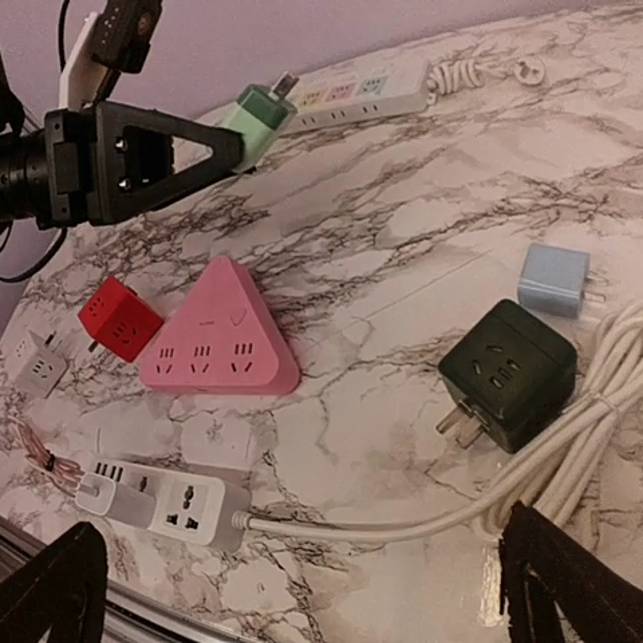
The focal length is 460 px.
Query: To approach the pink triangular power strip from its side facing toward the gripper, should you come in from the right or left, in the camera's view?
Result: right
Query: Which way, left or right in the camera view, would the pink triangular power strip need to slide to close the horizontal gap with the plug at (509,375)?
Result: right
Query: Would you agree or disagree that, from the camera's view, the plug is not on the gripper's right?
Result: disagree
